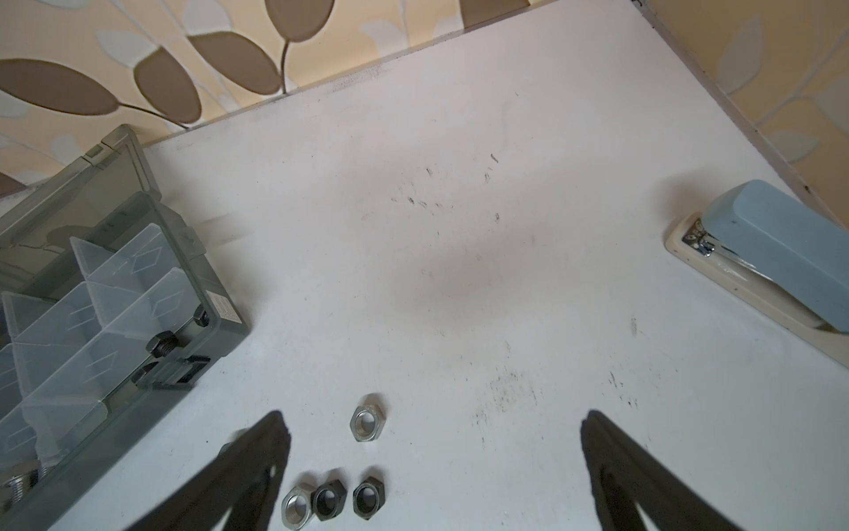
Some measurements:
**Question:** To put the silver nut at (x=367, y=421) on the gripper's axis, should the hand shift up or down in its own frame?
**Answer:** down

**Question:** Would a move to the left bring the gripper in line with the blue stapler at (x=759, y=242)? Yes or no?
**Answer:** no

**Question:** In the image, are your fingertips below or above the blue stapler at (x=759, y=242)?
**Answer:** below

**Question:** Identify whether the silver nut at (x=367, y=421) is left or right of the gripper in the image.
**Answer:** left

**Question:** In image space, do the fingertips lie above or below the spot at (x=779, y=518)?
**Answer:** above

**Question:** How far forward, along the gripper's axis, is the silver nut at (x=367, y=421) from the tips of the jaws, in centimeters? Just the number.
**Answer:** 10.2

